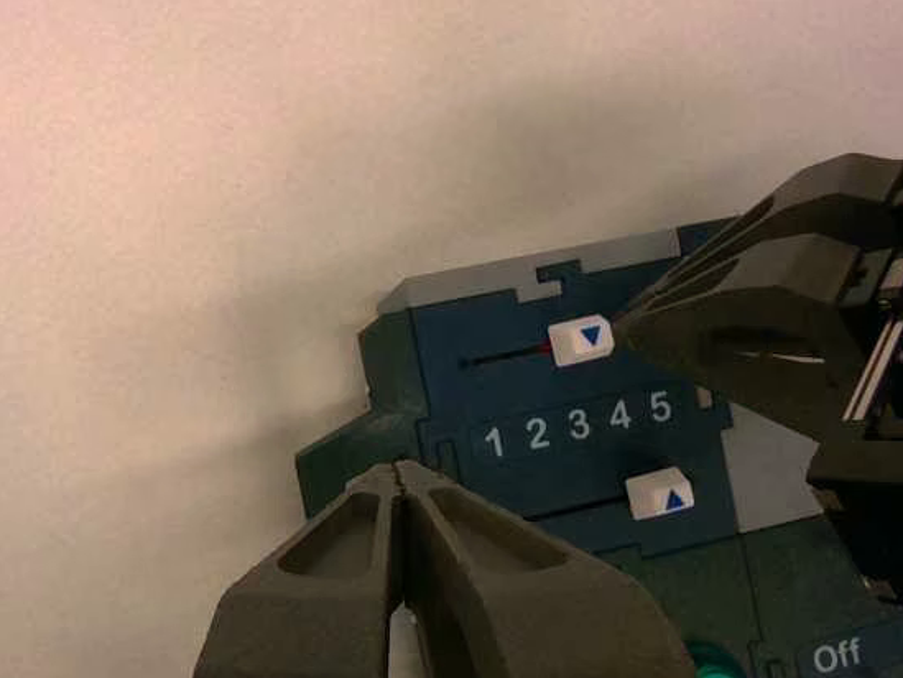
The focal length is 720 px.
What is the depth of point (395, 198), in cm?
32.9
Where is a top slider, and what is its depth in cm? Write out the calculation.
Location: (579, 341)
Edges: (549, 348), (612, 332)
Apparent size = √((612 − 549)² + (348 − 332)²) = 65 px
True size ≈ 2.0 cm
Distance from the camera = focal length × true size ÷ apparent size = 720 × 2.0 ÷ 65 = 22.2 cm
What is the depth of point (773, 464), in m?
0.25
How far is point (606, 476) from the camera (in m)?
0.24
